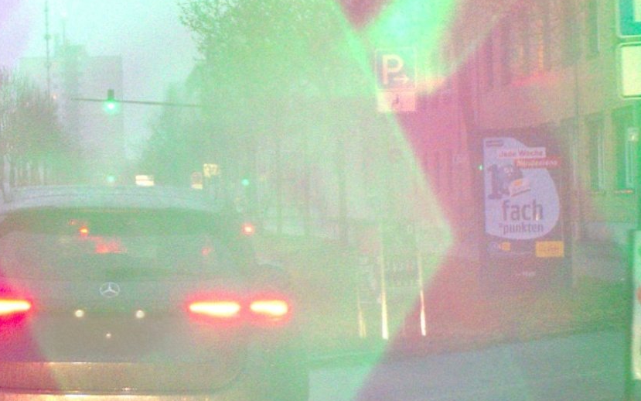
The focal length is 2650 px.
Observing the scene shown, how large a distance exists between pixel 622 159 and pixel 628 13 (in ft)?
2.71

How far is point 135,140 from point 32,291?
0.80 meters

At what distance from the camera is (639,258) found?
15.4 meters

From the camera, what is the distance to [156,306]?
1151 centimetres

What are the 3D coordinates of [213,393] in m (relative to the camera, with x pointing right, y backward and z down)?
(-0.47, -11.48, 0.83)

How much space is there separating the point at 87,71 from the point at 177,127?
1.50ft

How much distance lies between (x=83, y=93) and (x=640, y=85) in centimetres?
484

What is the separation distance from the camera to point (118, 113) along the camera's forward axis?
1150 centimetres

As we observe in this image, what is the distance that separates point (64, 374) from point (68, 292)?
36 cm

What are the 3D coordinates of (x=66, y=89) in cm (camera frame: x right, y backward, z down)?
(-110, -1149, -48)

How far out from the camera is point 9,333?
37.6 feet

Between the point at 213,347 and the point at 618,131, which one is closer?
the point at 213,347

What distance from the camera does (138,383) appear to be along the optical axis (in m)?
11.5

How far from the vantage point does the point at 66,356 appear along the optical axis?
1145 centimetres

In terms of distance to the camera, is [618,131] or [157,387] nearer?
[157,387]

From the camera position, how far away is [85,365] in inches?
451

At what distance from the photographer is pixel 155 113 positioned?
1154 centimetres

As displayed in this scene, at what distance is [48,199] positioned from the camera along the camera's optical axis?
37.9ft

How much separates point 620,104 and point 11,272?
5093mm

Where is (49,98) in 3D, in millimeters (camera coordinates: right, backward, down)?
(-1178, -11519, -441)
